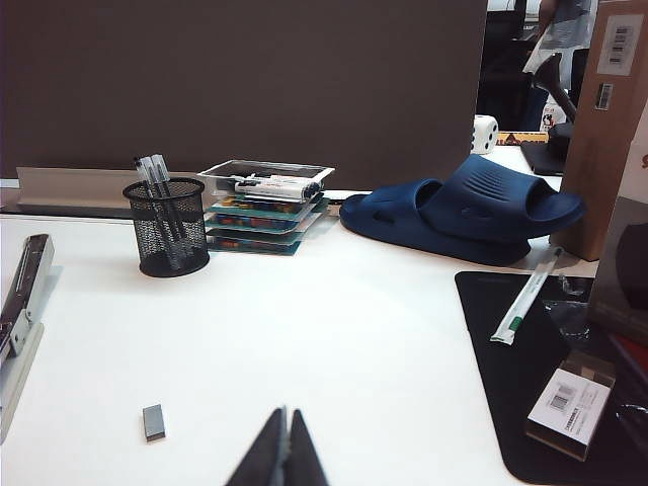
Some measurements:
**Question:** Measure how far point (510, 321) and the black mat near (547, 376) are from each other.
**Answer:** 73 millimeters.

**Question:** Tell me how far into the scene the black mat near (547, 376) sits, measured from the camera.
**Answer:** 372 millimeters.

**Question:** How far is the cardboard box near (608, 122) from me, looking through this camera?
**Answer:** 527 millimeters.

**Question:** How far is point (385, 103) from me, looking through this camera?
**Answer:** 732 millimeters.

